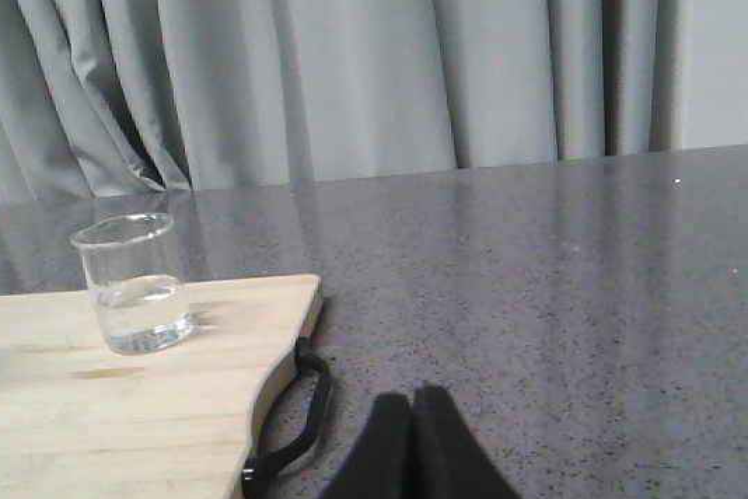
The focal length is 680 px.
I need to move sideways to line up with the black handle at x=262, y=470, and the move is 2.3 in to the left.
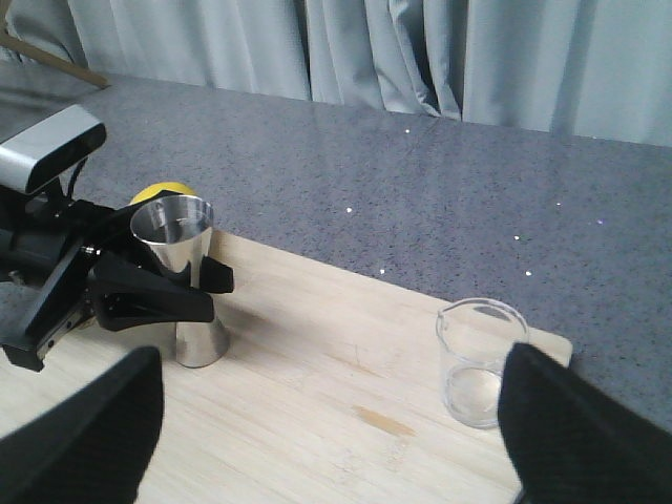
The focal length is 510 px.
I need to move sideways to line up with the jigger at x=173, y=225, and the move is 3.9 in to the left.
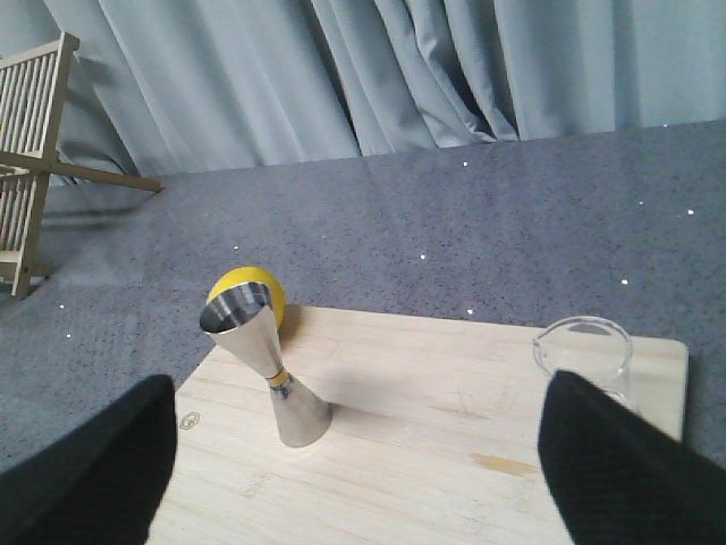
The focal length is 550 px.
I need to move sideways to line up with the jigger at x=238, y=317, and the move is 3.1 in to the left.
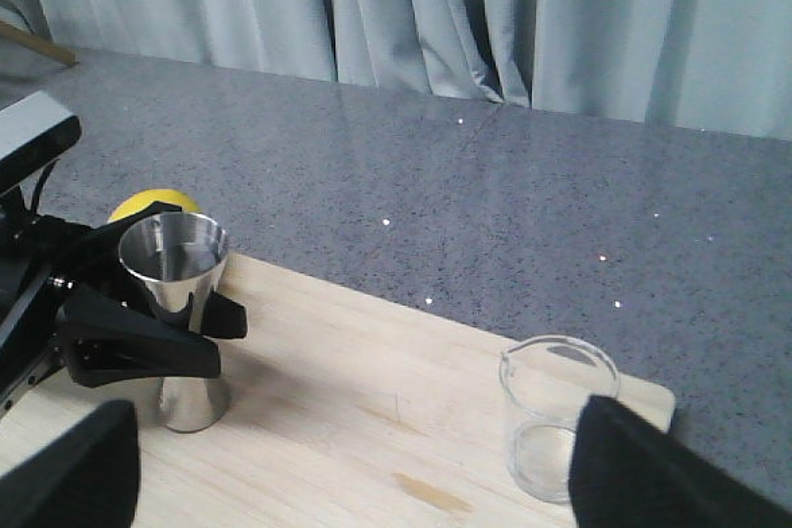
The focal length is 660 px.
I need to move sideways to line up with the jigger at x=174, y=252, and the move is 3.4 in to the left.
